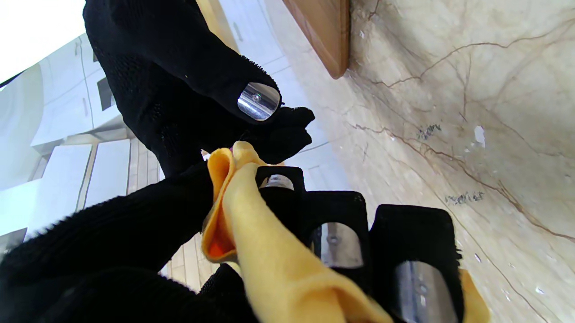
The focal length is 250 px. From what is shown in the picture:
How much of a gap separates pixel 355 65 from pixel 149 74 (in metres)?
0.225

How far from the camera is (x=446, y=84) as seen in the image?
150 mm

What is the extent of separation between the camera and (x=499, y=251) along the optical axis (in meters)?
0.157

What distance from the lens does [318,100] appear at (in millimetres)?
534

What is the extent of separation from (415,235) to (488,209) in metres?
0.125

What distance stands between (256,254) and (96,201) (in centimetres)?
74.6

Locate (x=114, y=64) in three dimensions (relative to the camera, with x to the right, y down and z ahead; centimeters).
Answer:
(-8.3, -5.3, 12.2)

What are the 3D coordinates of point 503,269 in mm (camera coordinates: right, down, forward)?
(146, 65, 158)

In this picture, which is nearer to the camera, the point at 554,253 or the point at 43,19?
the point at 554,253

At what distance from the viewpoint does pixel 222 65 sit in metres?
0.098

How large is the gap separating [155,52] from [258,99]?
44 millimetres

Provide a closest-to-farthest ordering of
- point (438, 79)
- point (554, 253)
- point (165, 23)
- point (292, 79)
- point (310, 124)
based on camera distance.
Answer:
1. point (165, 23)
2. point (554, 253)
3. point (438, 79)
4. point (310, 124)
5. point (292, 79)

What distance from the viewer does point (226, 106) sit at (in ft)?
0.342

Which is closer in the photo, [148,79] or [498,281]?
[148,79]

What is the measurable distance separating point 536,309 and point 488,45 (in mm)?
153

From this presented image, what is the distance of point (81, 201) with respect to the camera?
0.638m

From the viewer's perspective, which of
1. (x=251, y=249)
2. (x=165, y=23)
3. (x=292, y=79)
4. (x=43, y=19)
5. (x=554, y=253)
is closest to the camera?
(x=251, y=249)

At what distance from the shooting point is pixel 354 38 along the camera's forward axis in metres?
0.250

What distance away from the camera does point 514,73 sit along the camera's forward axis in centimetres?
10.7

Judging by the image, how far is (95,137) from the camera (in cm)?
77.8

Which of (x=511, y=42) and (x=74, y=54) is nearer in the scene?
(x=511, y=42)

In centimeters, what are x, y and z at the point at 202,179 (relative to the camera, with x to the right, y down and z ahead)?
(-2.8, 0.3, 8.7)

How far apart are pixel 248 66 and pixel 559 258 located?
0.173m
